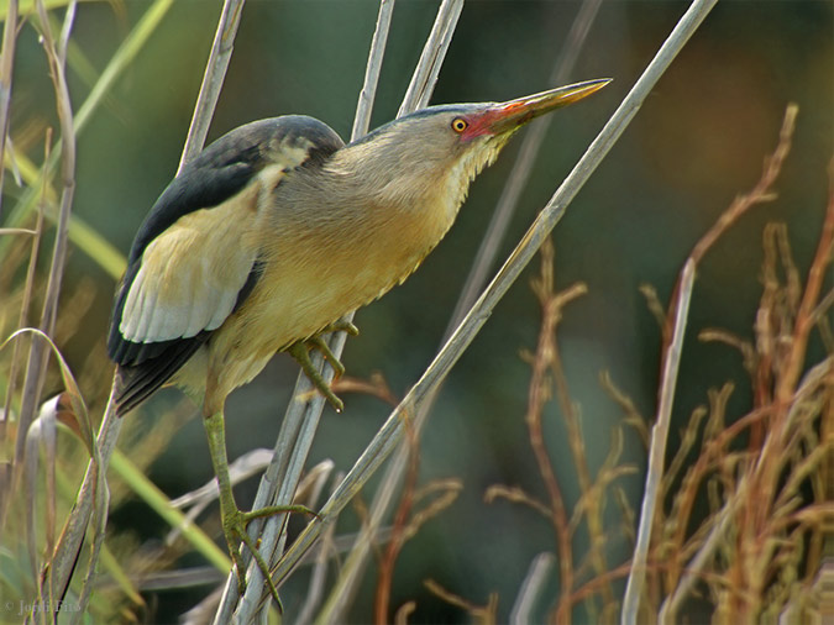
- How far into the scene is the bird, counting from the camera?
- 25.9 inches
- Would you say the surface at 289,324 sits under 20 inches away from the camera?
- No
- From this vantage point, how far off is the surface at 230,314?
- 26.2 inches
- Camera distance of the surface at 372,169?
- 26.1 inches
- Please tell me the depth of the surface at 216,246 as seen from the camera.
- 26.2 inches
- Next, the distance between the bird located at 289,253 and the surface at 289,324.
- 1.1 inches
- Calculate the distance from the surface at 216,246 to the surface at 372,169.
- 2.9 inches
